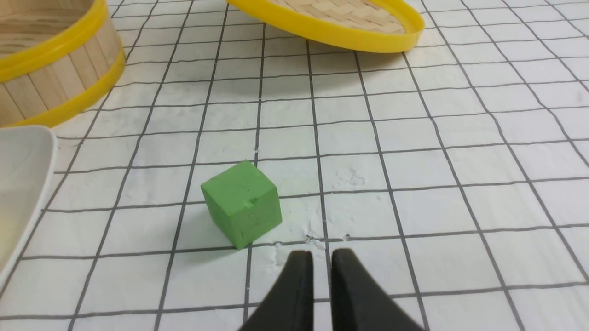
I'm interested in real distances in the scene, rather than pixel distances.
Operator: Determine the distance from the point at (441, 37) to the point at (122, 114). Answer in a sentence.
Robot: The direct distance between the point at (441, 37) and the point at (122, 114) works out to 33.1 cm.
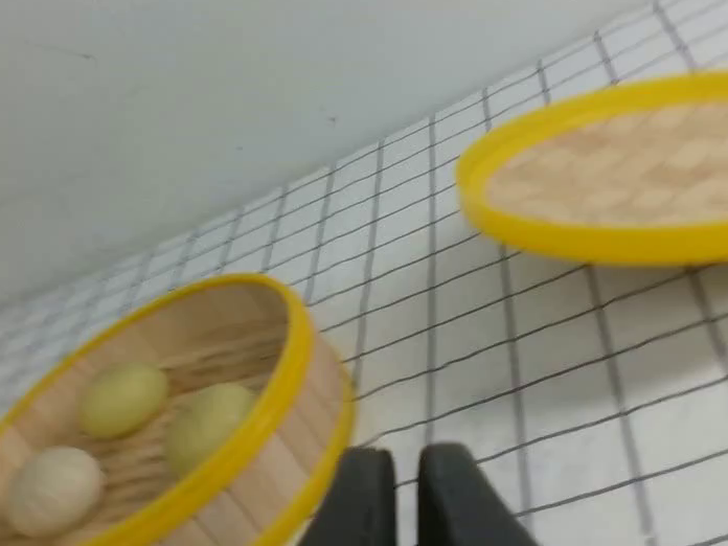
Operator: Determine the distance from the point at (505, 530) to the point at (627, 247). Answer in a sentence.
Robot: The direct distance between the point at (505, 530) and the point at (627, 247) works out to 28.8 cm.
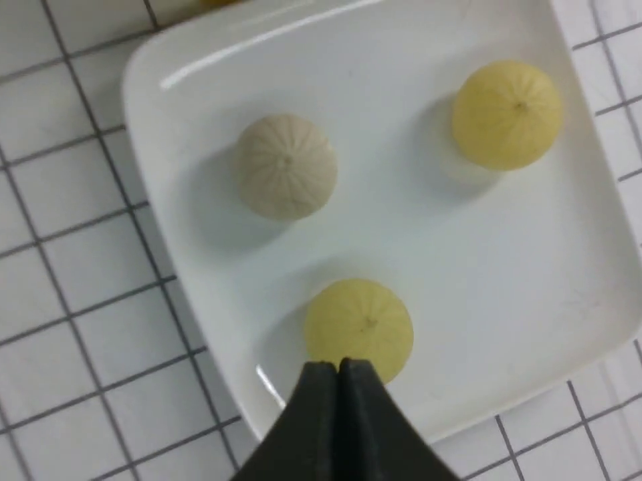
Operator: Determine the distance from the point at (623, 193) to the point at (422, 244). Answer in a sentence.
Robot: The direct distance between the point at (623, 193) and the point at (422, 244) works out to 13.3 cm.
